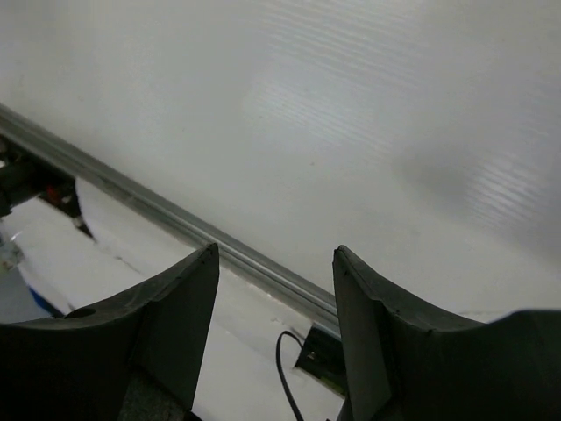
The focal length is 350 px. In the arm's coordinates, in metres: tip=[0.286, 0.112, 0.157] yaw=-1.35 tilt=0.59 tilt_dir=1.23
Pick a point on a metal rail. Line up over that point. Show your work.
Metal rail: at (272, 276)
Spot straight below the gripper: (378, 142)
Gap right in the picture ≈ -0.102 m
Gap up in the picture ≈ -0.186 m
Picture right, in the arm's axes = (cos(yaw), sin(yaw)) = (cos(-1.35), sin(-1.35)) = (0.219, -0.976)
Picture up, in the arm's axes = (-sin(yaw), cos(yaw)) = (0.976, 0.219)
Move = gap right × picture right + gap up × picture up = -0.102 × (0.219, -0.976) + (-0.186) × (0.976, 0.219) = (-0.204, 0.059) m
New position = tip + move = (0.286, 0.112) + (-0.204, 0.059) = (0.082, 0.171) m
Distance to move = √((-0.204)² + 0.059²) = 0.212 m
Already lined up (within 0.02 m)? 0.212 ≥ 0.02, so no
